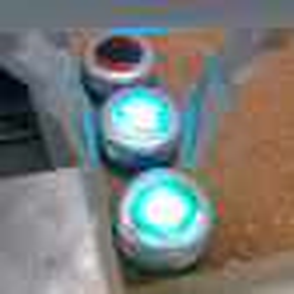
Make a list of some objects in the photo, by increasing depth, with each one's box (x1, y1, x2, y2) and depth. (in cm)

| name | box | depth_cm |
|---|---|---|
| round silver button light | [116, 168, 214, 270] | 23.5 |
| round silver button light | [98, 88, 182, 168] | 27.2 |
| round silver button light | [80, 32, 158, 105] | 31.4 |
| silver metal plate | [0, 168, 105, 294] | 72.6 |
| black keyboard | [0, 70, 38, 140] | 169.0 |

